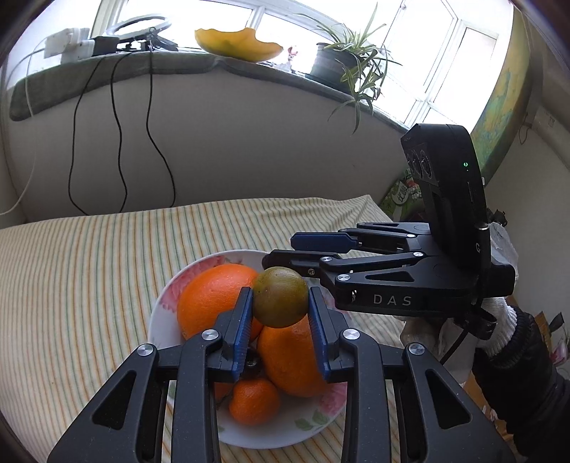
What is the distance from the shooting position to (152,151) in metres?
0.33

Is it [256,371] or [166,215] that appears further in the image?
[166,215]

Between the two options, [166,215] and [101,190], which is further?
[101,190]

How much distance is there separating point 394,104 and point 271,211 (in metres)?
1.81

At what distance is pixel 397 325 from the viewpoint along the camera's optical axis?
24.4 cm

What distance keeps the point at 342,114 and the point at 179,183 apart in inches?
16.19

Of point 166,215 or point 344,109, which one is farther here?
point 344,109

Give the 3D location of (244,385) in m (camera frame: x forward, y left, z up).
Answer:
(0.116, 0.023, -0.096)

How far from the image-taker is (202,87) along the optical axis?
29.2 cm

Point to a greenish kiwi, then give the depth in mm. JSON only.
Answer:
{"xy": [280, 297], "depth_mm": 108}

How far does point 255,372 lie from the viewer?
120mm

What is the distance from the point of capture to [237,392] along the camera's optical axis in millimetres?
112

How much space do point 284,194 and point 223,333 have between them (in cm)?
52.3

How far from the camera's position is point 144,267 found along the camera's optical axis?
19.3cm

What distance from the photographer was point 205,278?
146 millimetres

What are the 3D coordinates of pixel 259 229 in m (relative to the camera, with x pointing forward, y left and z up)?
(0.290, 0.028, 0.009)

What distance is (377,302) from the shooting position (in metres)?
0.10

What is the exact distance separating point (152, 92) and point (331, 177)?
507 millimetres
